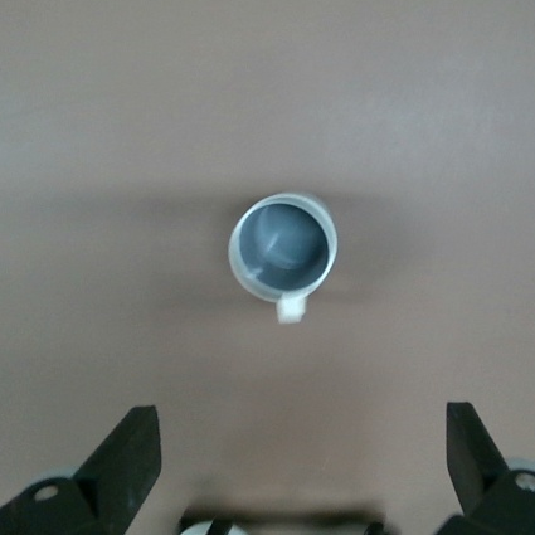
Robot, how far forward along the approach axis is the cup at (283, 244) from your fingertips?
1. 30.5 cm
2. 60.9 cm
1
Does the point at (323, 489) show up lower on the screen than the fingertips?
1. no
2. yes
2
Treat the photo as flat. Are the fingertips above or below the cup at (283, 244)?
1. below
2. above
1
